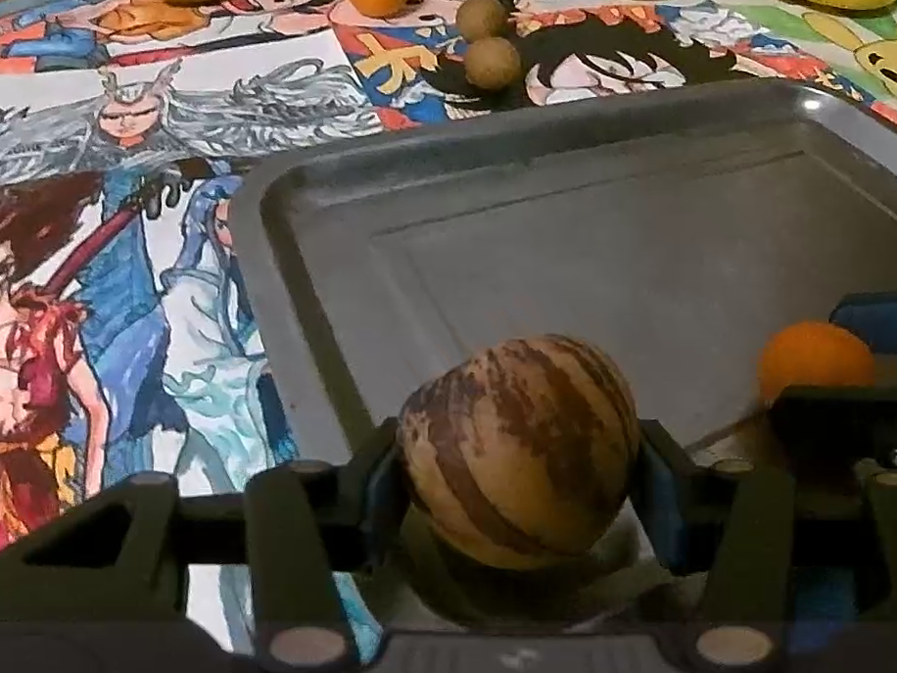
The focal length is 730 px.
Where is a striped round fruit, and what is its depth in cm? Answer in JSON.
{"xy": [522, 444], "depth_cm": 12.0}
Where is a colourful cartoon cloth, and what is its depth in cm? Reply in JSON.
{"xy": [22, 324], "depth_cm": 18.9}
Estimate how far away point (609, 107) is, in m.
0.31
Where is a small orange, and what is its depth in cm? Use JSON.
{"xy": [805, 351], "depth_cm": 18.3}
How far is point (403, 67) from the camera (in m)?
0.35
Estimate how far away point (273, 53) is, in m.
0.35
